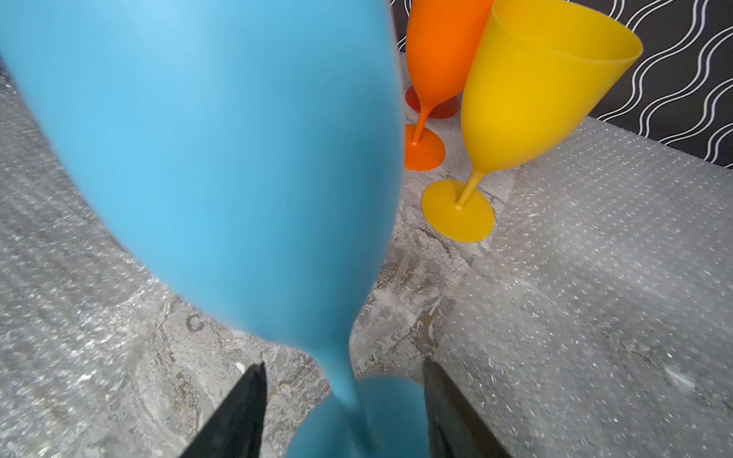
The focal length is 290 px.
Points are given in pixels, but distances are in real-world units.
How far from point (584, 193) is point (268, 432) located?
0.390m

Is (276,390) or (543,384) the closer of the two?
(276,390)

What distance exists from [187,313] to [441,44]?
27.7 cm

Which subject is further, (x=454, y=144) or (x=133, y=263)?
(x=454, y=144)

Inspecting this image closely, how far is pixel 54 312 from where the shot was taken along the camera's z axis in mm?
206

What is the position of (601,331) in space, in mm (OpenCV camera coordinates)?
(198, 81, 263)

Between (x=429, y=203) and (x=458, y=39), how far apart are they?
5.53 inches

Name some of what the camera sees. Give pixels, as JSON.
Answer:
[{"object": "blue stem", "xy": [341, 379]}]

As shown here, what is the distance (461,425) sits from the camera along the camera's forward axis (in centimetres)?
7.0

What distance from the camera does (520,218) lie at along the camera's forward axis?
0.319 m

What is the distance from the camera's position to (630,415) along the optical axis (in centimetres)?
23.1

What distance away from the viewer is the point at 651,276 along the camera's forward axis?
0.990 feet

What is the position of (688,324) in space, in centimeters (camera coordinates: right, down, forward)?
(28.4, 7.8, 27.9)

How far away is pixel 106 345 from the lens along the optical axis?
200mm

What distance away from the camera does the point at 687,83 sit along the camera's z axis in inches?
15.09

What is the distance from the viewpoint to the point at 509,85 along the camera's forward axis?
0.179m

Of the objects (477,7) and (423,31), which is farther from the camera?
(423,31)

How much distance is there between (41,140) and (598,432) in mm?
558
